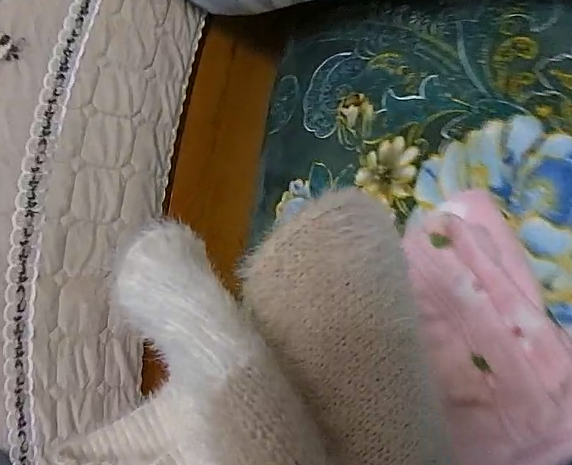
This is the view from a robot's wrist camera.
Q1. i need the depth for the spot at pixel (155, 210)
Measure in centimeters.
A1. 53.5

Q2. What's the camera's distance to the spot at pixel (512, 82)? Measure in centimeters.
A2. 32.9

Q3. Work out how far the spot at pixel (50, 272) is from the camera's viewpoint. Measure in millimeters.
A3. 452

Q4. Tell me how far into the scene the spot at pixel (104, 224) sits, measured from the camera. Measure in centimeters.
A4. 49.3

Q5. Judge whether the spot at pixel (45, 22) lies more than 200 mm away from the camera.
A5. Yes.

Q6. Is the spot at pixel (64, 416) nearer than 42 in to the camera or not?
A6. Yes.

